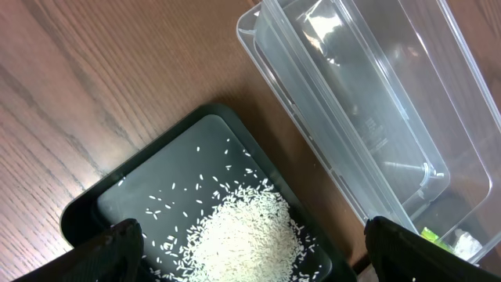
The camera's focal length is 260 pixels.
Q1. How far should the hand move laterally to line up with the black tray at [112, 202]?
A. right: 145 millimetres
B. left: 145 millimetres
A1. B

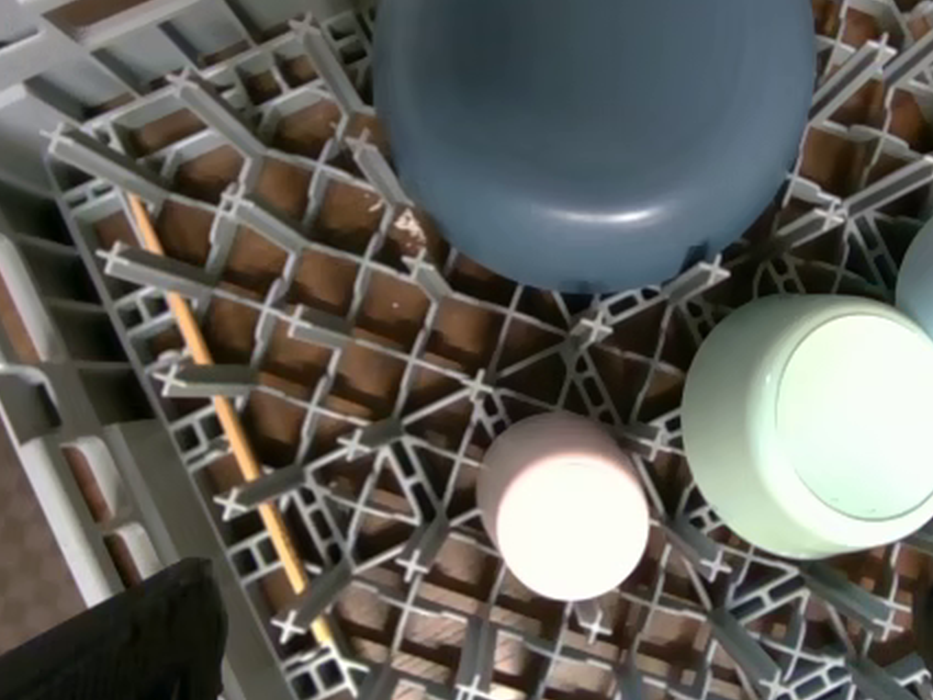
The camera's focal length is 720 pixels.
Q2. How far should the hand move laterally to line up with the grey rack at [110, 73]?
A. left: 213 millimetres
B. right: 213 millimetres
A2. A

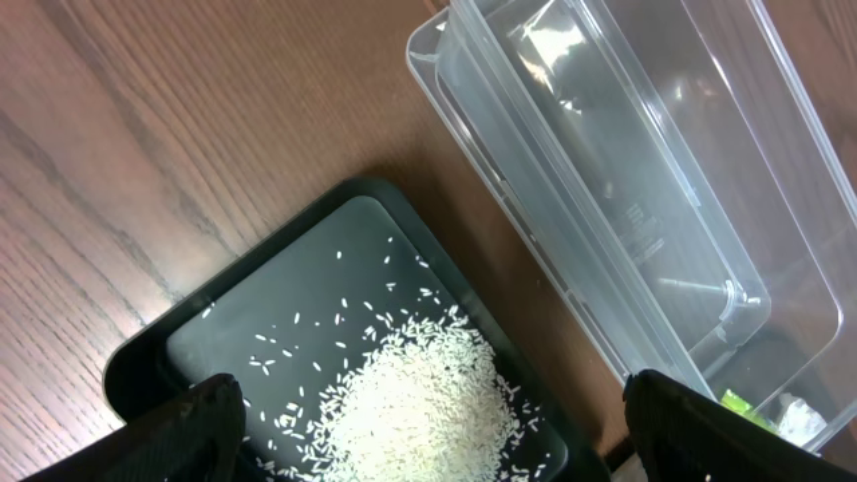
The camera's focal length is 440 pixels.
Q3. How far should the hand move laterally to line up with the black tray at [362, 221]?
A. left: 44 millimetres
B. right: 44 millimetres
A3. A

